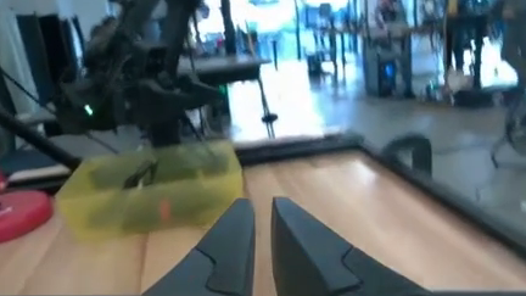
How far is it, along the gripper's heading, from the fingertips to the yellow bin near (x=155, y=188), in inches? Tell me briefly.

Something like 14.9 inches.

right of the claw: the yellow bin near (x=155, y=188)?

nope

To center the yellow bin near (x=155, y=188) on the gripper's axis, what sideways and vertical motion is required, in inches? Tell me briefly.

Go 4.1 inches to the left and 7.2 inches down.

